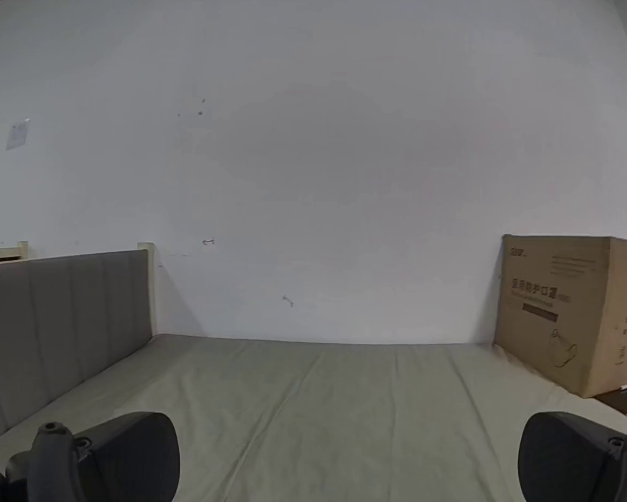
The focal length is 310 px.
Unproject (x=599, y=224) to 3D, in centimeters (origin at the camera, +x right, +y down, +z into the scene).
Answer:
(151.6, -17.5, 115.4)

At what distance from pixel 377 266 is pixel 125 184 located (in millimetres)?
1157

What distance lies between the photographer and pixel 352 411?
66.5cm

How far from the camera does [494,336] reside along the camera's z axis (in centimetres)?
119.2

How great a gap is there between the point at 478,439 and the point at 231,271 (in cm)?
103.1

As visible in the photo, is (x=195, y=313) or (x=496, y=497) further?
(x=195, y=313)

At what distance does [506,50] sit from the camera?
1.141 m

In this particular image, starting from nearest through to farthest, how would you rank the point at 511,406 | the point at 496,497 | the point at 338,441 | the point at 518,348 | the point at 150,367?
the point at 496,497, the point at 338,441, the point at 511,406, the point at 150,367, the point at 518,348

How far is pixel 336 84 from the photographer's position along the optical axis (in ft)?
3.856

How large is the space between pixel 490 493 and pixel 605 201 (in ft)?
5.505

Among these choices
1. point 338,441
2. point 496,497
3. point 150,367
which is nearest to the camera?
point 496,497

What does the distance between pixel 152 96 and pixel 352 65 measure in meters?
0.905

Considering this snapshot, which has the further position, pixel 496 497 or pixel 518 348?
pixel 518 348

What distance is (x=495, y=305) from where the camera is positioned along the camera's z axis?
1193 mm

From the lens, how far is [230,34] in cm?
118.0

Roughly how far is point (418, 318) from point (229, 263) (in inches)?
31.71

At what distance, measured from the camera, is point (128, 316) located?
97.7 centimetres

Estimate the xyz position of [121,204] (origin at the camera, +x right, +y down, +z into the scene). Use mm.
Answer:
(-867, -219, 1213)

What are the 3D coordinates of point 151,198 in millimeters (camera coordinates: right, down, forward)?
(-698, -230, 1209)

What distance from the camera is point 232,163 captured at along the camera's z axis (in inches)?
47.11

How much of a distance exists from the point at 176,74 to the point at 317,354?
4.459ft

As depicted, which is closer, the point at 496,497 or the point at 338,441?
the point at 496,497

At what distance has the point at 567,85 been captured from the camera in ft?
3.714
